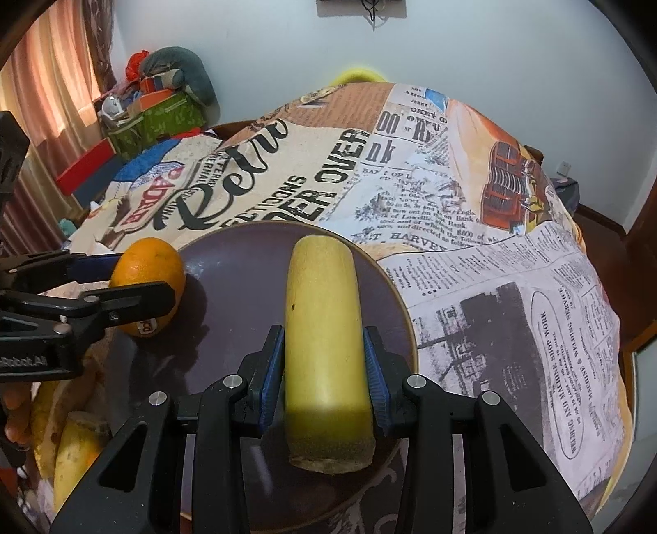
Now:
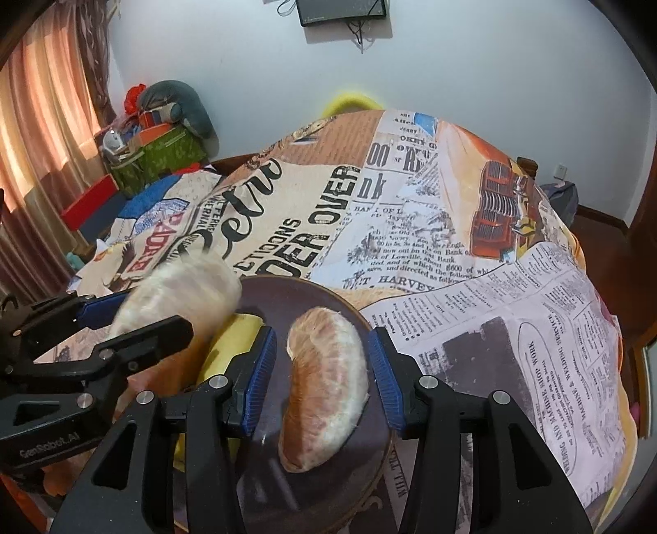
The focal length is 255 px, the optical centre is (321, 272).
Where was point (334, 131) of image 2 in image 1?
[343, 98]
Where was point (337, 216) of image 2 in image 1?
[344, 176]
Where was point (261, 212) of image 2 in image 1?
[265, 168]
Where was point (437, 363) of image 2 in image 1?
[455, 322]
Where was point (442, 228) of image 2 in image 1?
[452, 195]
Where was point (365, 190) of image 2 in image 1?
[374, 154]
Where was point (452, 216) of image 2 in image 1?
[462, 185]
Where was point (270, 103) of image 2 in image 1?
[275, 73]
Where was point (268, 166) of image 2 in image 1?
[274, 126]
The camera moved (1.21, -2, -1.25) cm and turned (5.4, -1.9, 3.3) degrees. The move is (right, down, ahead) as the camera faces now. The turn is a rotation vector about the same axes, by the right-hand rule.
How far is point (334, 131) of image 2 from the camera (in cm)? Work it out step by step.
Same point in image 1: (343, 98)
Lens distortion: too large to triangulate
Depth by eye: about 41.3 cm
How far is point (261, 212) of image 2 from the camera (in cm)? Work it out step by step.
Same point in image 1: (265, 168)
Lens distortion: too large to triangulate
Depth by eye: about 34.6 cm
